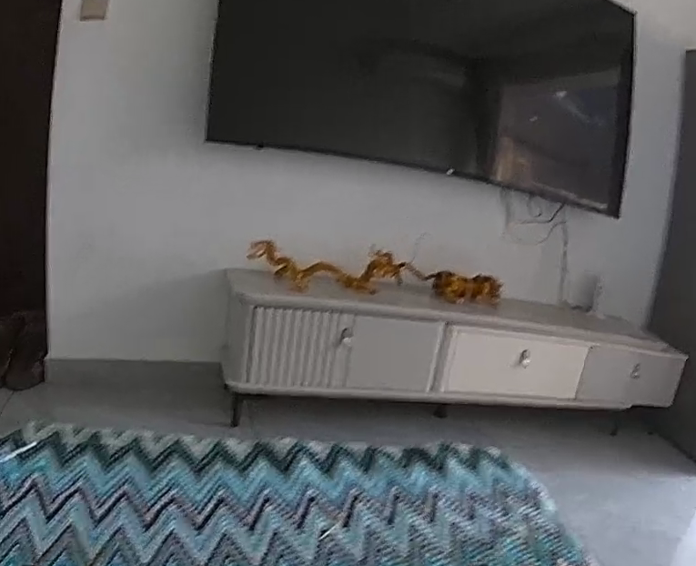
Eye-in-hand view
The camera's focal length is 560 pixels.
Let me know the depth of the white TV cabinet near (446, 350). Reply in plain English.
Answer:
From the viewpoint of this photo, the white TV cabinet near (446, 350) is 5.6 ft away.
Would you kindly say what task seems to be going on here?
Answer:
No particular task is evident, as no gripper, hand or object being handled can be seen in the photo.
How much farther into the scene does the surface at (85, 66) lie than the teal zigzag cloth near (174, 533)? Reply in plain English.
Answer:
Compared with the teal zigzag cloth near (174, 533), the surface at (85, 66) is farther from the lens by 3.7 ft.
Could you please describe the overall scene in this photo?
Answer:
The photo shows a tilted view of a room with a large dark screen mounted on a pale wall. Below it is a long, low, light-coloured cabinet with shiny amber-gold figurines on top. A patterned textile in teal, white and dark tones fills much of the foreground.
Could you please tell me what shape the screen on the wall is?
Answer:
A wide rectangle.
